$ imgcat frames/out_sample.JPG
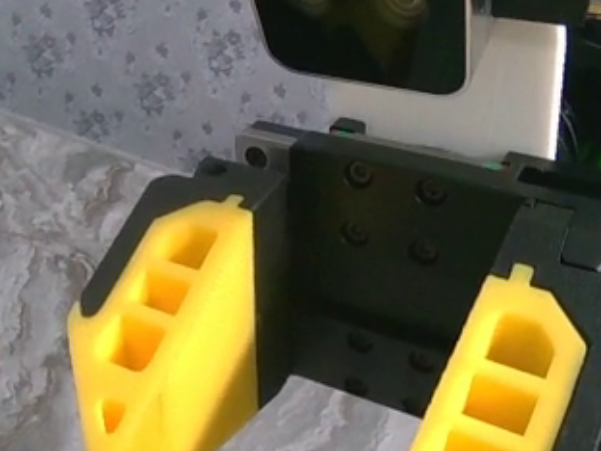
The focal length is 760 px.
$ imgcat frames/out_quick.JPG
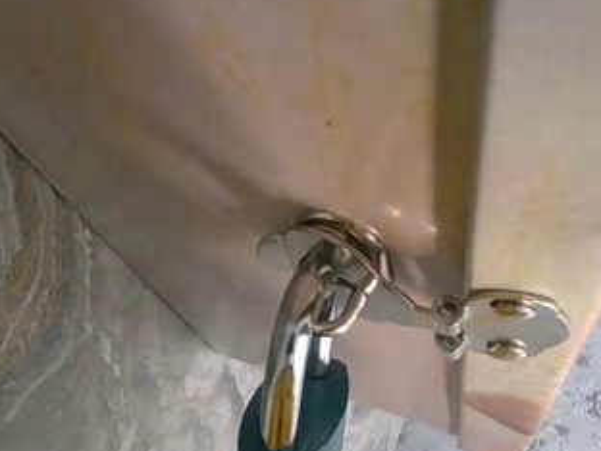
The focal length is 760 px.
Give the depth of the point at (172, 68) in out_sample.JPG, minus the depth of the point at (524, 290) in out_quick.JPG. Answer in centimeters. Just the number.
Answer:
63.4
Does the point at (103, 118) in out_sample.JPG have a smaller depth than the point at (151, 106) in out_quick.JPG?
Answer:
No
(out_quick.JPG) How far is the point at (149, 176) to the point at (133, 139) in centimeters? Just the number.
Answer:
1.0
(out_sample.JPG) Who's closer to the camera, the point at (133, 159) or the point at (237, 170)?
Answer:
point at (237, 170)
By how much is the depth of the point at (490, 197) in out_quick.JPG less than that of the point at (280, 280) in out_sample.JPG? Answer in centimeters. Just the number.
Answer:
10.7
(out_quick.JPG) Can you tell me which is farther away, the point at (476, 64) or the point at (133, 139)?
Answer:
point at (133, 139)
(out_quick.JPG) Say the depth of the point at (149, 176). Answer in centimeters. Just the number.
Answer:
10.4
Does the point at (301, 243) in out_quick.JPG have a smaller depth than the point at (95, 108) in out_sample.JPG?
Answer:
Yes
